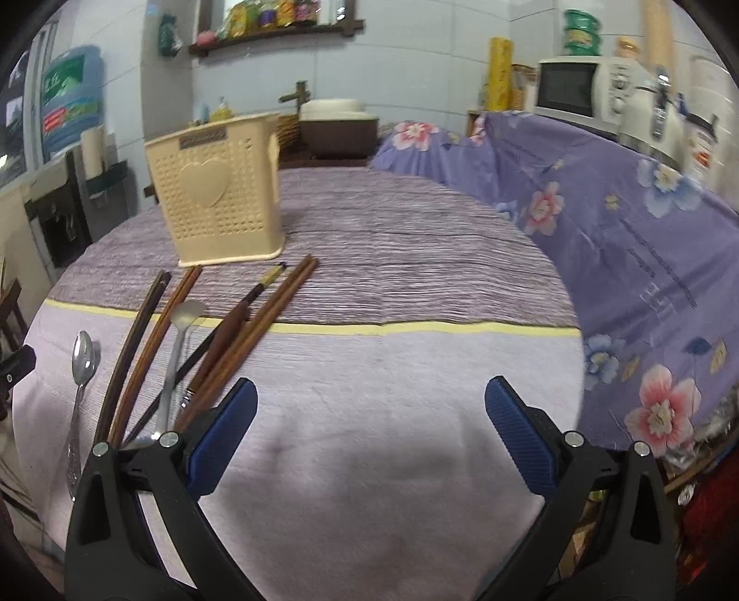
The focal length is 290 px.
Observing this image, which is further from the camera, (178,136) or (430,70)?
(430,70)

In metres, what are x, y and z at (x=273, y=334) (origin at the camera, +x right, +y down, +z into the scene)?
(-0.076, 0.028, 0.211)

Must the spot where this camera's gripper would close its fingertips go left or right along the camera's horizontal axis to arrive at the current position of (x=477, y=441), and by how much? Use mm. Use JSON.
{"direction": "right", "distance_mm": 61}

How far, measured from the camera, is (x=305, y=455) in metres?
0.135

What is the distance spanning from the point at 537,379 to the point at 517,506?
0.098 meters

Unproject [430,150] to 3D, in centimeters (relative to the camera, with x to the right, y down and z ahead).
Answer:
(17.6, -43.0, 73.4)

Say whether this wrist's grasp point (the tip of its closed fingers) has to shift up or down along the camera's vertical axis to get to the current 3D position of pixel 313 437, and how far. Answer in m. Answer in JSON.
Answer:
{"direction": "down", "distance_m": 0.042}

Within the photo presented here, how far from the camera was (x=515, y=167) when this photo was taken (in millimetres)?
772

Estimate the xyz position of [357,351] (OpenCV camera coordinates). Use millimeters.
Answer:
(-9, 37, 199)

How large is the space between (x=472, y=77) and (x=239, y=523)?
59.97 inches

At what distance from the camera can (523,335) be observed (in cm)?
20.9

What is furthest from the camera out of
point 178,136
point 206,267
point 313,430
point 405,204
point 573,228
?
point 573,228

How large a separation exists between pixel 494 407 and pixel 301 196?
46.0 centimetres

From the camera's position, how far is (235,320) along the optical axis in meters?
0.212

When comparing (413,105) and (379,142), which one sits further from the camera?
(413,105)

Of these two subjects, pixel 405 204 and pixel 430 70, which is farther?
pixel 430 70

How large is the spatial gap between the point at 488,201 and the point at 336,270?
786 millimetres

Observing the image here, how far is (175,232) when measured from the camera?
0.260 metres

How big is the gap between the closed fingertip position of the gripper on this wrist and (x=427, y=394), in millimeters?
57

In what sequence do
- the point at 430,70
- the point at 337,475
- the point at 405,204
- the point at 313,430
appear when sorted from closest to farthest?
1. the point at 337,475
2. the point at 313,430
3. the point at 405,204
4. the point at 430,70

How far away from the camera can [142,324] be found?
0.206 m

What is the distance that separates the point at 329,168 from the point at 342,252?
41.6 centimetres

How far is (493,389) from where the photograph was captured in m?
0.103

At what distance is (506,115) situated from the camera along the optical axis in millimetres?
776

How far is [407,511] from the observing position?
11.0 centimetres

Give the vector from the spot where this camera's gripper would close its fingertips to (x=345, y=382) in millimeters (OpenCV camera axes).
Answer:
(-17, 17, 47)

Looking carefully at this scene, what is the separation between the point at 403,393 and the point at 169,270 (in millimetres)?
302
